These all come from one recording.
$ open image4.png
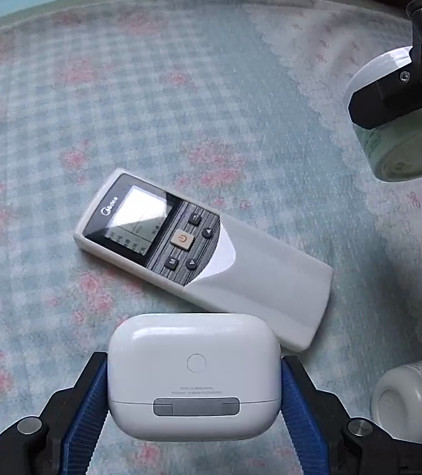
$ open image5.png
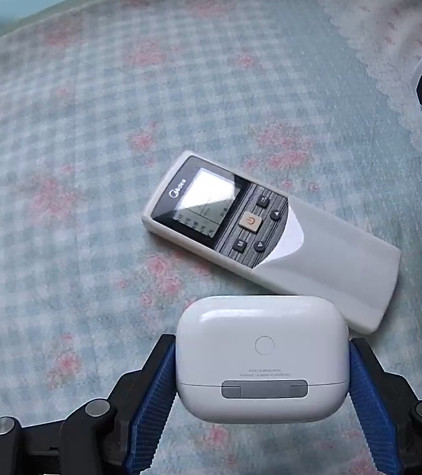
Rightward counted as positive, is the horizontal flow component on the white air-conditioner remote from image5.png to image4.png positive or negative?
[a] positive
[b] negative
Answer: b
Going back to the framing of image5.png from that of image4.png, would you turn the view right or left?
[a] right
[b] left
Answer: b
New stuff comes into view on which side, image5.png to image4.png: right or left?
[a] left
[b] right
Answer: b
